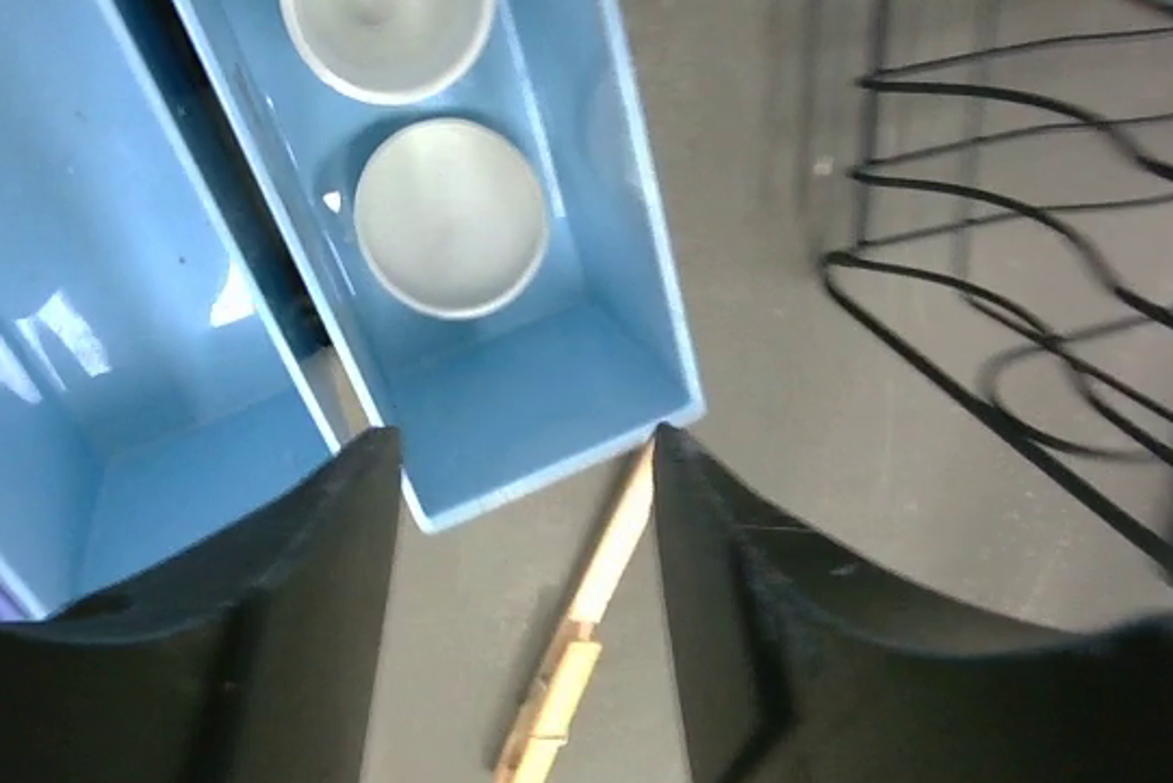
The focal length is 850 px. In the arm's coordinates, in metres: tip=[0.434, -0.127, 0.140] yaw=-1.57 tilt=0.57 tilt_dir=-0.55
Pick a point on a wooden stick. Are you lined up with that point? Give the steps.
Wooden stick: pixel (538, 734)
Where the gripper would land: (425, 295)
Offset right in the image ≈ 0.040 m
Offset up in the image ≈ -0.196 m
Image right, in the arm's axes = (cos(yaw), sin(yaw)) = (cos(-1.57), sin(-1.57)) = (0.001, -1.000)
Image up, in the arm's axes = (-sin(yaw), cos(yaw)) = (1.000, 0.001)
Move = offset right × image right + offset up × image up = 0.040 × (0.001, -1.000) + (-0.196) × (1.000, 0.001) = (-0.196, -0.040) m
Goal = tip + move = (0.434, -0.127) + (-0.196, -0.040) = (0.238, -0.167) m
Distance to move = √((-0.196)² + (-0.040)²) = 0.200 m
Lined up (within 0.02 m)? 0.200 ≥ 0.02, so no
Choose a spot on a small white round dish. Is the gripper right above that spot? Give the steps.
Small white round dish: pixel (452, 228)
Where the gripper would land: (425, 295)
Offset right in the image ≈ 0.011 m
Offset up in the image ≈ 0.014 m
Image right, in the arm's axes = (cos(yaw), sin(yaw)) = (cos(-1.57), sin(-1.57)) = (0.001, -1.000)
Image up, in the arm's axes = (-sin(yaw), cos(yaw)) = (1.000, 0.001)
Move = offset right × image right + offset up × image up = 0.011 × (0.001, -1.000) + 0.014 × (1.000, 0.001) = (0.014, -0.011) m
Goal = tip + move = (0.434, -0.127) + (0.014, -0.011) = (0.448, -0.138) m
Distance to move = √(0.014² + (-0.011)²) = 0.018 m
Lined up (within 0.02 m)? 0.018 < 0.02, so yes
